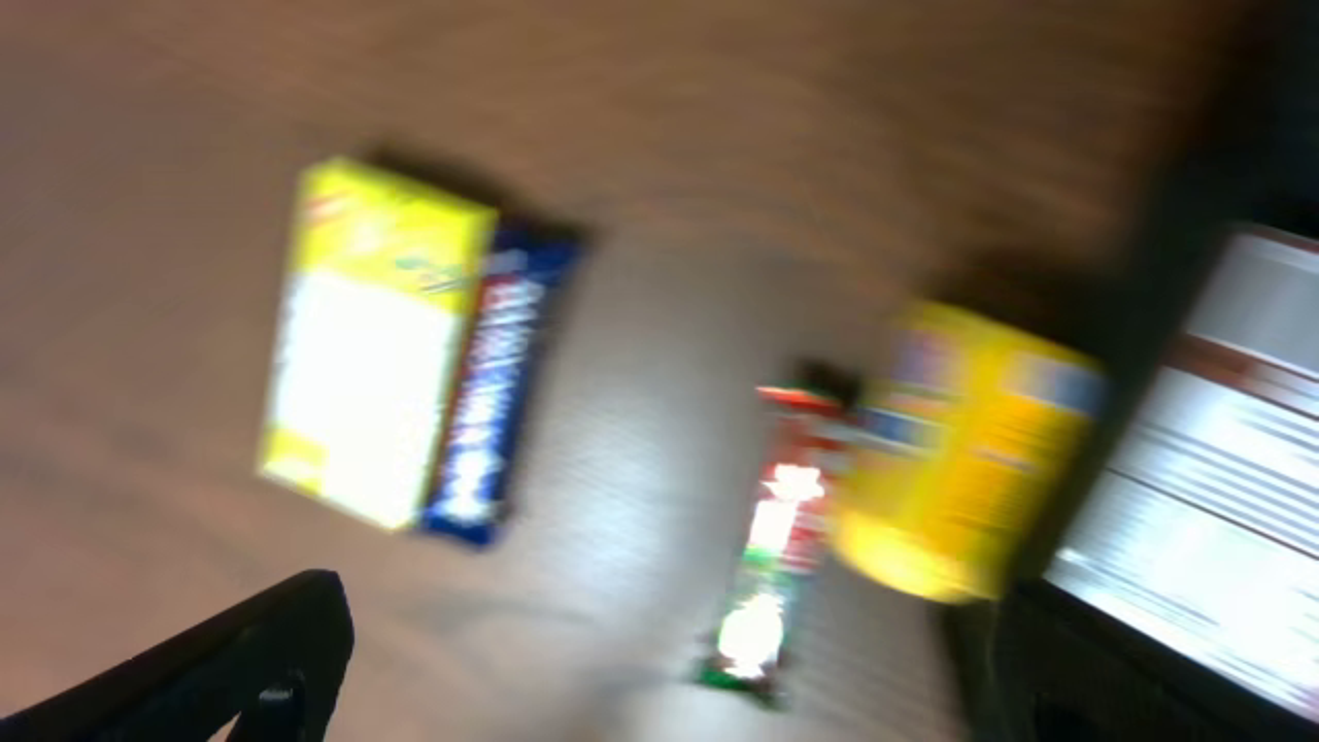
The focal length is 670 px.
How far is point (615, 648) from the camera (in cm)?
31.5
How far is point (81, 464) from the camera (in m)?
0.391
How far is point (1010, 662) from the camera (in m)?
0.091
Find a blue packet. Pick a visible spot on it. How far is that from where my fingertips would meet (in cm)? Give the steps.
Where the fingertips would meet: at (659, 608), depth ~ 9.5 cm
Blue packet: at (528, 264), depth ~ 27.0 cm
Ahead = object depth - fingertip depth = 27.0 - 9.5 = 17.5 cm
Right of the fingertips ~ -5.4 cm
Down from the fingertips ~ -7.7 cm
Total distance = sqrt(ahead**2 + right**2 + down**2) = sqrt(17.5**2 + (-5.4)**2 + (-7.7)**2) = 19.9 cm
